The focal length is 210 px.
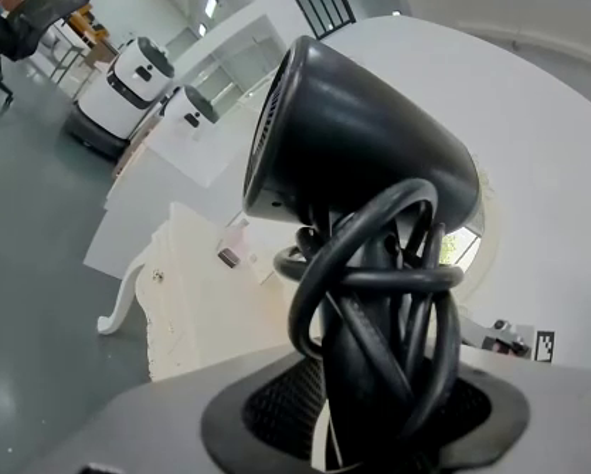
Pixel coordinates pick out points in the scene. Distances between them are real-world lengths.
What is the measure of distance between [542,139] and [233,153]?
1.492 meters

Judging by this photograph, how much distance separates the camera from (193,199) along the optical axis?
1130mm

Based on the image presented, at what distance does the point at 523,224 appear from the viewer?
420 millimetres

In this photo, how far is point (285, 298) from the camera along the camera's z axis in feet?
2.575

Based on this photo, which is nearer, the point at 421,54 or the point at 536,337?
the point at 536,337

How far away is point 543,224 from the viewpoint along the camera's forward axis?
377 mm

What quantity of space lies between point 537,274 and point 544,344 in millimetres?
379

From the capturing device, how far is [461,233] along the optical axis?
0.503 metres

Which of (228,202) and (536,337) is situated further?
(228,202)

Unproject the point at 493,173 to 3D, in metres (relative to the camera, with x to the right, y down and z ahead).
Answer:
(0.693, -0.236, 0.536)

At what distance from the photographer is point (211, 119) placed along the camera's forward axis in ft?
6.622

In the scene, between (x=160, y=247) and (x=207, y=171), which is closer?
(x=160, y=247)

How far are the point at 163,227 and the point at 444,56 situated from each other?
1883mm

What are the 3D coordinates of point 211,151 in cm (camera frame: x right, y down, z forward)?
(-58.8, -57.3, 143.8)

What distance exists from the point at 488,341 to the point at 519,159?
766 mm

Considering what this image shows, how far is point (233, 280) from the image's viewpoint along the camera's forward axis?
25.94 inches

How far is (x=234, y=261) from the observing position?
0.719 meters
